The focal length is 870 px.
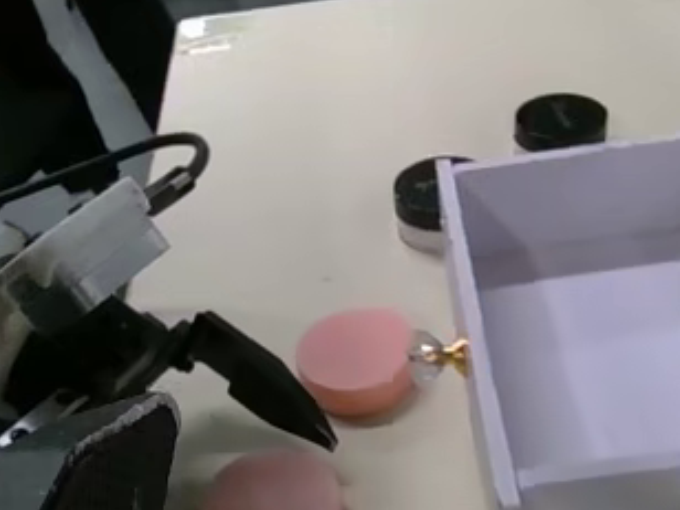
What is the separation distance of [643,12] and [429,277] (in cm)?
34.1

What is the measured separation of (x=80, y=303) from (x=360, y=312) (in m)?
0.143

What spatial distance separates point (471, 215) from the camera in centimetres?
30.6

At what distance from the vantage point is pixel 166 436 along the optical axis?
0.100m

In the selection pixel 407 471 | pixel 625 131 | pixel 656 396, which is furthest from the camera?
pixel 625 131

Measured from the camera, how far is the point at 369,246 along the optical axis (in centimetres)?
45.9

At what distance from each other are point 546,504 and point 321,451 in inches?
6.78

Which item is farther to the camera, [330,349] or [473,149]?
[473,149]

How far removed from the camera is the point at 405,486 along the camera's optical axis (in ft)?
1.091

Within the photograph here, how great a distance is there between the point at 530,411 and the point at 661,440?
3.9 cm

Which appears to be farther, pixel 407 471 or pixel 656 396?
pixel 407 471

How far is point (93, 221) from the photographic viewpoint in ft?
0.924

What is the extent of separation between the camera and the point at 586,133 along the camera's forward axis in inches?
18.68

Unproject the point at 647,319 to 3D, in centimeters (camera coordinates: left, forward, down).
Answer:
(-10.1, 27.9, 2.1)

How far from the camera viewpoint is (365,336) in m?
0.380

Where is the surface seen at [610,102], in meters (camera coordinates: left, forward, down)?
(-0.170, 0.549, -0.095)

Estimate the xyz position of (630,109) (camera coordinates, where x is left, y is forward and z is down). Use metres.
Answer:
(-0.180, 0.538, -0.090)

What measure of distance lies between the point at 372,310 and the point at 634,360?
15.0 cm

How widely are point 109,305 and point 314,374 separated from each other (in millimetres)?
96

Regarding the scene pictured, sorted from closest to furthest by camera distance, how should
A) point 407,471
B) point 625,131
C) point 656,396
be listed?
1. point 656,396
2. point 407,471
3. point 625,131

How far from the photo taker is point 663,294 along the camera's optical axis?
28.8 cm

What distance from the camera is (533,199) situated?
11.96 inches
